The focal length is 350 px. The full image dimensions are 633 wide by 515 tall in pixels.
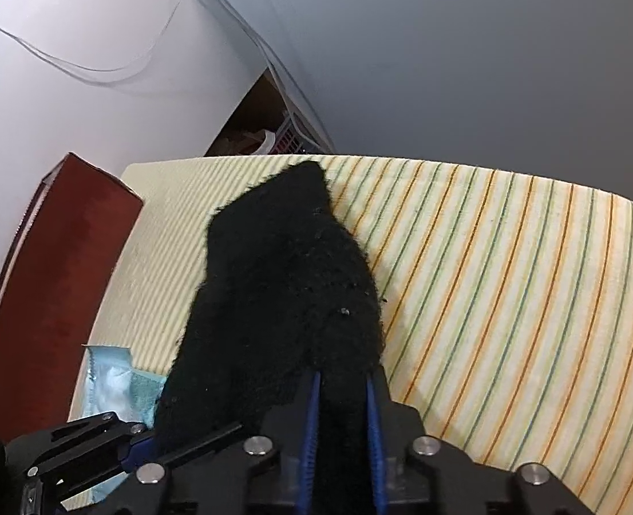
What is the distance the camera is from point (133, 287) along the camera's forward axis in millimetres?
264

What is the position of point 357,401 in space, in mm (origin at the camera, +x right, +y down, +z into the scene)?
(12, 44, 101)

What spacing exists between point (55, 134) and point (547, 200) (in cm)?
52.9

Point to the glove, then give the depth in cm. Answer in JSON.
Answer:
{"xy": [284, 279], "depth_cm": 14.5}

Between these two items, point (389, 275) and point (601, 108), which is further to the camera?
point (601, 108)

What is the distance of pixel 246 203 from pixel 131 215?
0.650ft

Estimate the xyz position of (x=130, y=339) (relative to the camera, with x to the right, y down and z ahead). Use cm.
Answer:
(-14.2, 5.9, 23.6)

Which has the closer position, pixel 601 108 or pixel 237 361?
pixel 237 361

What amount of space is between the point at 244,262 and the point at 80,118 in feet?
1.380

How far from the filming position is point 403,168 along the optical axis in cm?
16.9

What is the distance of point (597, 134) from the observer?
0.389 m

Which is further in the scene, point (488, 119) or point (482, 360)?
point (488, 119)

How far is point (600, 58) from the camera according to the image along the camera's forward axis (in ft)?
0.937

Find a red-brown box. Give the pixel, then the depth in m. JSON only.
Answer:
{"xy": [55, 291], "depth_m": 0.254}

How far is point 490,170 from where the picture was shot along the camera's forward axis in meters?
0.142

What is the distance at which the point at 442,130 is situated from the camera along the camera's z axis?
594 millimetres

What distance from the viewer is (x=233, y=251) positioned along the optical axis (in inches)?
6.71

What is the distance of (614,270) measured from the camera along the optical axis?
9.6cm

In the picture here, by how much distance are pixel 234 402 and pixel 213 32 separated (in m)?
0.603
